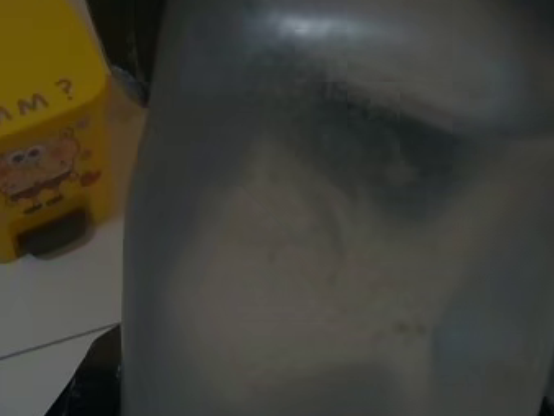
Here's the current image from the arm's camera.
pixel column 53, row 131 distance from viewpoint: 0.735 m
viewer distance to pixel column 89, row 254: 0.900 m
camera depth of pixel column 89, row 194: 0.866 m
